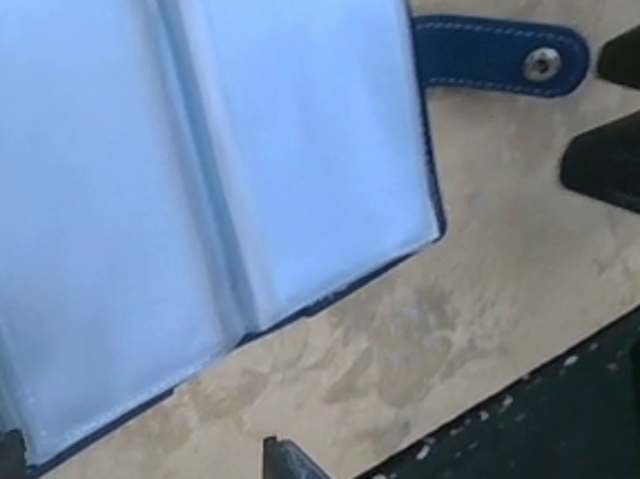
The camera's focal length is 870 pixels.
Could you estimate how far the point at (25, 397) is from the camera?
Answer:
approximately 0.171 meters
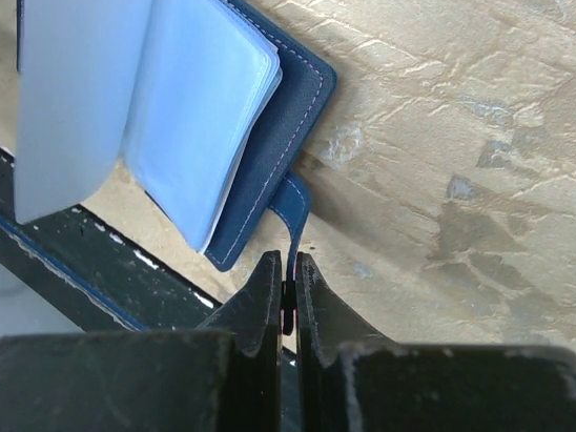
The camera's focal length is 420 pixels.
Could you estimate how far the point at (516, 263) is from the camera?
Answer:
approximately 0.137 meters
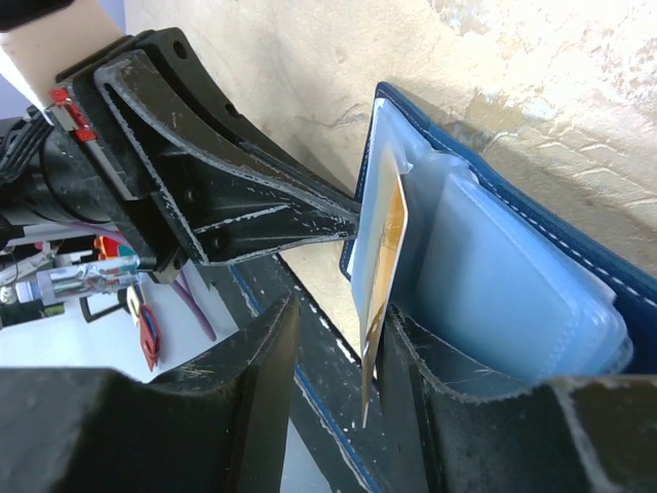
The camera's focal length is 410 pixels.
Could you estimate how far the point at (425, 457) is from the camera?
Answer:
approximately 0.064 meters
